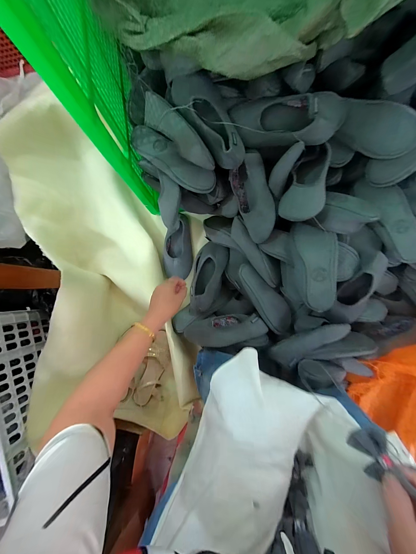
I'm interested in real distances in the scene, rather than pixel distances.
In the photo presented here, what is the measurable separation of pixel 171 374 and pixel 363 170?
2.739ft

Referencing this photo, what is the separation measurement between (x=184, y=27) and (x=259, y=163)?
0.950ft

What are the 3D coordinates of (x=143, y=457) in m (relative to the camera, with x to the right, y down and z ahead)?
(-0.192, 0.538, 0.636)

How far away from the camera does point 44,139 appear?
76.7 centimetres

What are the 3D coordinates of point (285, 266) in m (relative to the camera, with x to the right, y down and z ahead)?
(0.216, -0.030, 0.591)

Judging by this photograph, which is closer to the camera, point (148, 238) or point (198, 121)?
point (198, 121)

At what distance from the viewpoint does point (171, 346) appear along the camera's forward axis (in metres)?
0.665

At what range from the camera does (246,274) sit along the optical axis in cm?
61.7

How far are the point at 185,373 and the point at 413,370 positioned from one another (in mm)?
604

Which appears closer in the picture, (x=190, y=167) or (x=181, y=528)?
(x=181, y=528)

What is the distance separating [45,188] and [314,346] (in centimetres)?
104.7

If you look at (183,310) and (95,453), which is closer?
(95,453)

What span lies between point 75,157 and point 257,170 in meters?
0.735

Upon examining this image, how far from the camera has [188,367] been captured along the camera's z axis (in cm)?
68.4

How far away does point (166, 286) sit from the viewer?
49.9cm

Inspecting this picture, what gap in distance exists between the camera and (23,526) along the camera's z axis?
186 millimetres

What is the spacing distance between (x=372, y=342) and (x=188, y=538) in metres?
0.616

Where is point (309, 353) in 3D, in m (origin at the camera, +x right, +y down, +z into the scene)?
(0.275, 0.208, 0.575)

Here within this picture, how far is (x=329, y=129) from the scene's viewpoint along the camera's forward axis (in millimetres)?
472

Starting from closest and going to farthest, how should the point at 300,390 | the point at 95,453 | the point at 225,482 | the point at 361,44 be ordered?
the point at 95,453
the point at 225,482
the point at 300,390
the point at 361,44

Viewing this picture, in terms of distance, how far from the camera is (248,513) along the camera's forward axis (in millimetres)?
290

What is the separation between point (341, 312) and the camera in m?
0.615

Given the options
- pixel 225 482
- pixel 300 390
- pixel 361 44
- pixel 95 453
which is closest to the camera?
pixel 95 453
